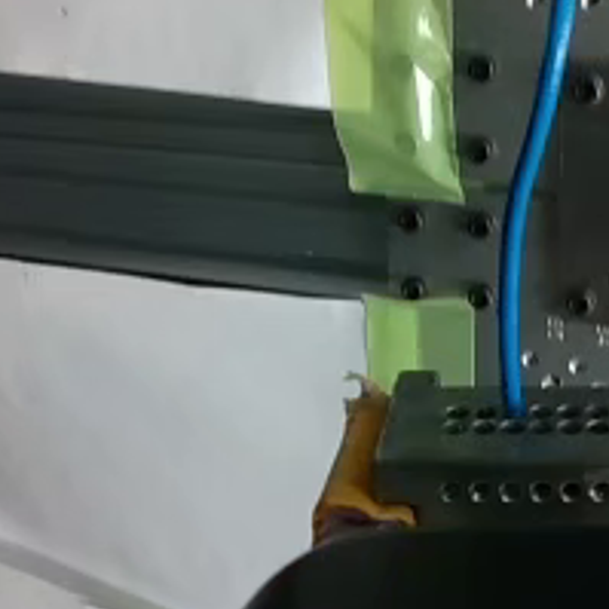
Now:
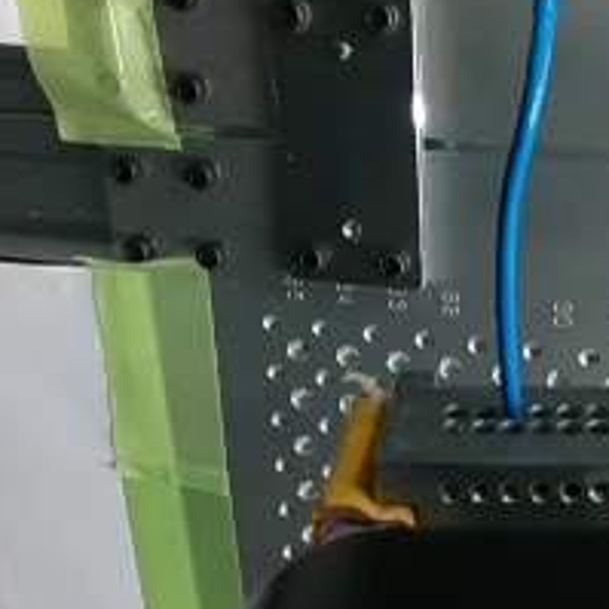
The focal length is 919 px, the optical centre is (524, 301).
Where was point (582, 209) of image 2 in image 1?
out of view
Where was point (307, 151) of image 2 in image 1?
[586, 209]
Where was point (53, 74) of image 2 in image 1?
[353, 134]
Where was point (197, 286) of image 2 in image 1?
[463, 322]
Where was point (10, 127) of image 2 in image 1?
[300, 175]
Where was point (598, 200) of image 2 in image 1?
out of view
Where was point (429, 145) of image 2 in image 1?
out of view
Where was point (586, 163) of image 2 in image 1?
out of view
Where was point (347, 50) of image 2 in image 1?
out of view
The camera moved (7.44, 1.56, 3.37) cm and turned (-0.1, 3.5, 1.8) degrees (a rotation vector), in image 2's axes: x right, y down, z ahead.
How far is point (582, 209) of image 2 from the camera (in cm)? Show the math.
Match in image 1: out of view, so can't triangulate
Depth by eye ≈ 29.9 cm
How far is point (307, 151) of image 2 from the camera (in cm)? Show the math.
Match in image 1: (586, 209)
Lens distortion: small
Without the rotation = (586, 209) rotated by (0.1, -3.5, -1.8) degrees = (527, 207)
Disparity in x = 527 − 307 = 220 px
Pixels from centre = 527 − 524 = 3 px
Depth = (focal length × move right − pixels from centre × move ahead) / disparity = (919 × 7.44 − 3 × 3.37) / 220 = (6837.36 − 10.11) / 220 = 6827.25 / 220 = 31.0 cm
